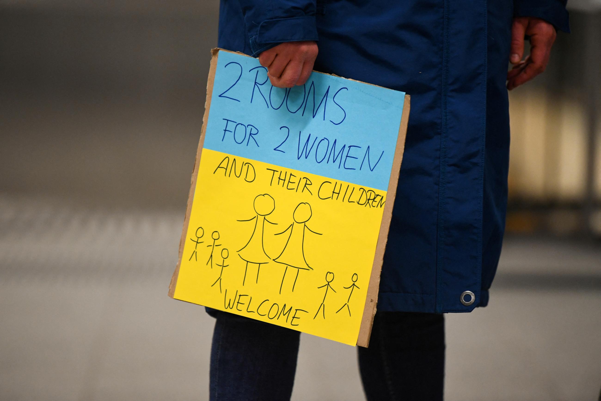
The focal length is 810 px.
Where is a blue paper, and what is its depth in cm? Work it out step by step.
Location: (305, 123)
Opposite edges: (211, 101), (395, 143)
Apparent size = √((395 - 211)² + (143 - 101)²) = 189 px
Actual size ≈ 29.8 cm
Distance from the camera = focal length · actual size / apparent size = 810 · 29.8 / 189 = 127.7 cm
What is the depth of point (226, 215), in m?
1.29
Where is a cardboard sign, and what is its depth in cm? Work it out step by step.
Location: (291, 198)
Opposite edges: (282, 326), (313, 73)
Apparent size = √((313 - 282)² + (326 - 73)²) = 255 px
Actual size ≈ 40.3 cm
Distance from the camera = focal length · actual size / apparent size = 810 · 40.3 / 255 = 128.0 cm
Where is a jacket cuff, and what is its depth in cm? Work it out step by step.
Location: (283, 32)
Opposite edges: (250, 41), (315, 24)
Apparent size = √((315 - 250)² + (41 - 24)²) = 67 px
Actual size ≈ 10.0 cm
Distance from the camera = focal length · actual size / apparent size = 810 · 10.0 / 67 = 120.9 cm
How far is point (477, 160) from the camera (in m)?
1.32
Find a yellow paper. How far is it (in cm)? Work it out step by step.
Location: (285, 257)
Opposite edges: (191, 214), (368, 277)
Apparent size = √((368 - 191)² + (277 - 214)²) = 188 px
Actual size ≈ 29.8 cm
Distance from the camera = focal length · actual size / apparent size = 810 · 29.8 / 188 = 128.4 cm
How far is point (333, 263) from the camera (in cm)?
128.5
